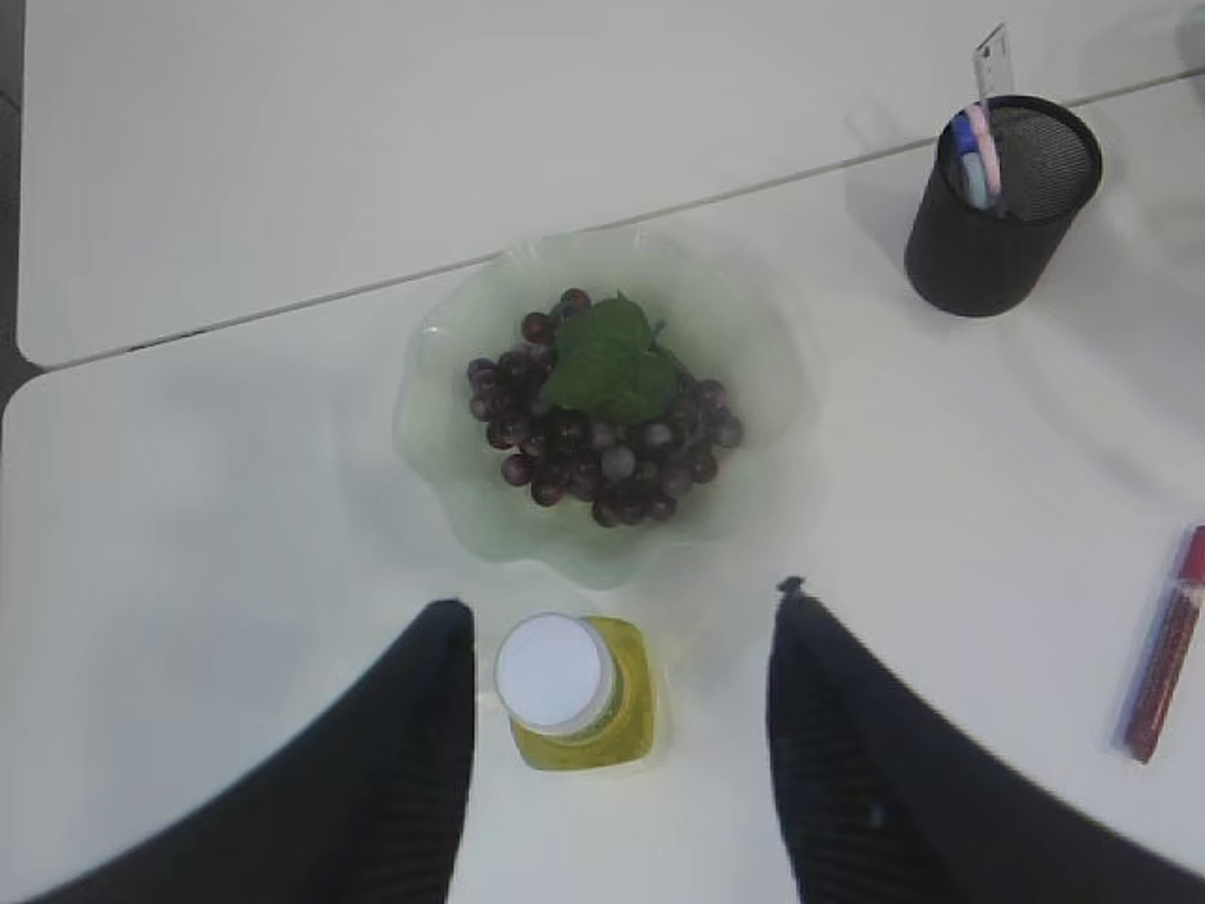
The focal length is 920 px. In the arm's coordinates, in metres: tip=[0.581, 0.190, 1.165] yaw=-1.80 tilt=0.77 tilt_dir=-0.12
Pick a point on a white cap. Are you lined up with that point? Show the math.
White cap: pixel (554, 673)
Spot straight below the gripper: (687, 779)
Offset right in the picture: about -0.040 m
Offset up in the picture: about 0.027 m
Picture right, in the arm's axes = (cos(yaw), sin(yaw)) = (cos(-1.80), sin(-1.80)) = (-0.227, -0.974)
Picture up, in the arm's axes = (-sin(yaw), cos(yaw)) = (0.974, -0.227)
Move = offset right * picture right + offset up * picture up = -0.040 * (-0.227, -0.974) + 0.027 * (0.974, -0.227) = (0.035, 0.033) m
New position = tip + move = (0.581, 0.190) + (0.035, 0.033) = (0.616, 0.223) m
Distance to move = sqrt(0.035^2 + 0.033^2) = 0.048 m
Lined up (within 0.02 m)? 0.048 >= 0.02, so no
